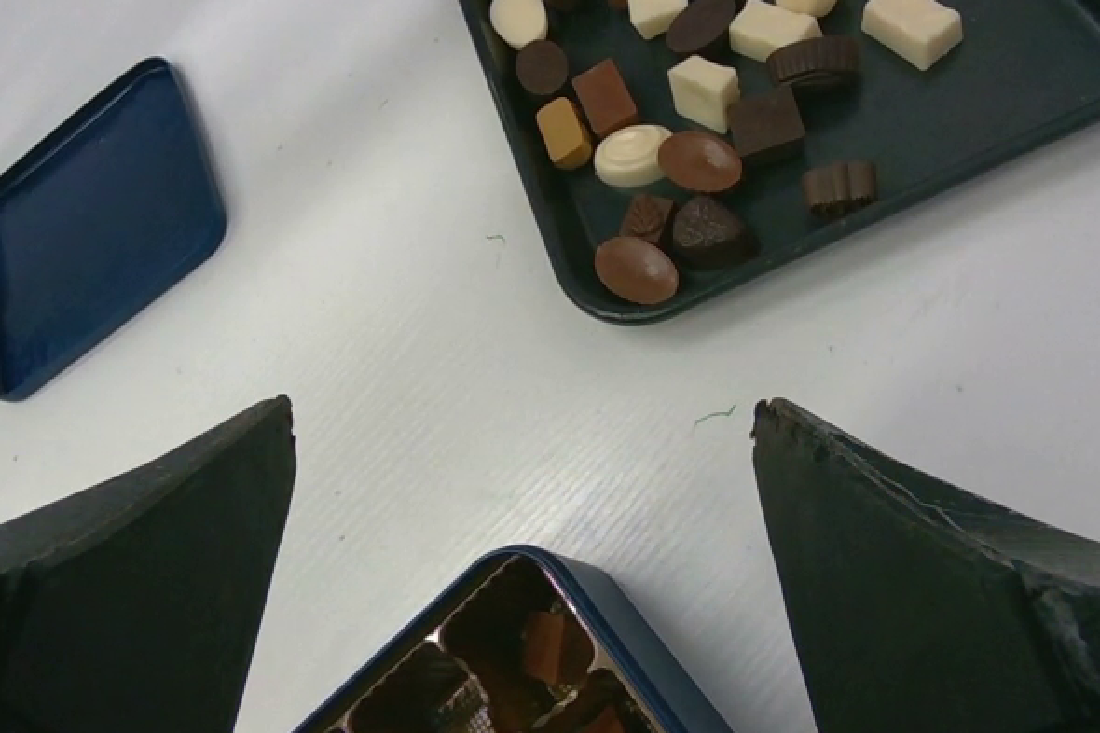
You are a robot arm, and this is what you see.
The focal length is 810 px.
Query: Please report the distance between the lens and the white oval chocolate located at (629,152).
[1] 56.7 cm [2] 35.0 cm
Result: [2]
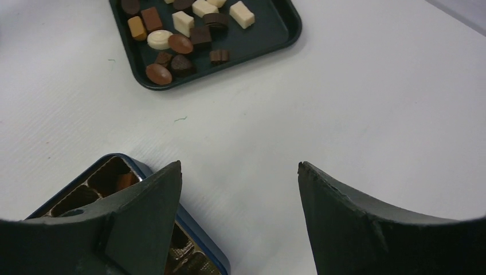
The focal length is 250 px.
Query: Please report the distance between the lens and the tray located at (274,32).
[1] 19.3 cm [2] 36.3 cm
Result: [2]
